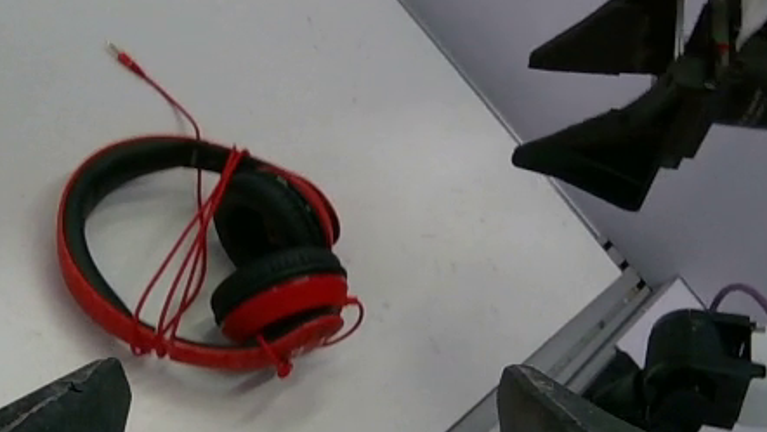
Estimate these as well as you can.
> Would the ear cup near x=264, y=217 remain out ahead of the end effector after it moves 40 cm forward? Yes or no?
no
> is the gripper right of the ear cup near x=264, y=217
Yes or no?
yes
